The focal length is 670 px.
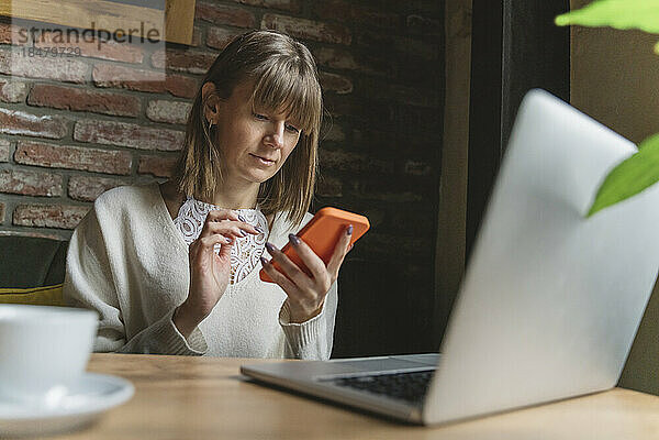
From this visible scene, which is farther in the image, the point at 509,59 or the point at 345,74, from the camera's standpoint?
the point at 345,74

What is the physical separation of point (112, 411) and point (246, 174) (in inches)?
36.9

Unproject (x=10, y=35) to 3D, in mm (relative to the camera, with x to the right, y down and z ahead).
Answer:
(-906, -522, 1898)

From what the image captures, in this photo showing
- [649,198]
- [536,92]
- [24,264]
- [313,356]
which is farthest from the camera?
[24,264]

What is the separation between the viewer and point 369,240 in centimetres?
219

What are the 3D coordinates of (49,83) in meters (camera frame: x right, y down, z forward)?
(-0.81, -0.39, 1.93)

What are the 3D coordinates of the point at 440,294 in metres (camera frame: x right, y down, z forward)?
(0.36, 0.24, 2.15)

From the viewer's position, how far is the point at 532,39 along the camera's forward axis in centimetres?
146

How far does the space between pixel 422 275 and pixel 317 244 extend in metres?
1.24

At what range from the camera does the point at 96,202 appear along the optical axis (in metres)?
1.38

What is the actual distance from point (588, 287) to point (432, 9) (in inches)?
76.6

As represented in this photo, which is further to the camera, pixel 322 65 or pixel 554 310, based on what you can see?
pixel 322 65

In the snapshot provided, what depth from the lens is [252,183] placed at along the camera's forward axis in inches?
58.5

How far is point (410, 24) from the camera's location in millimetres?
2299

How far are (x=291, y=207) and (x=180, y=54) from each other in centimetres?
80

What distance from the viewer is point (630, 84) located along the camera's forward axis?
1.33 metres

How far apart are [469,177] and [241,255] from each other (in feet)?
1.87

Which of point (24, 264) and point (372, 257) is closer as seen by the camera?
point (24, 264)

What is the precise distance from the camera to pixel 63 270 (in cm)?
162

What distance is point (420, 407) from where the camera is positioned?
48 centimetres

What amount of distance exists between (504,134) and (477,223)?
0.24 meters

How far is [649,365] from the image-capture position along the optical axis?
1.28 metres

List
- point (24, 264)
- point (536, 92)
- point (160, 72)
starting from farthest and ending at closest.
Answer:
point (160, 72)
point (24, 264)
point (536, 92)
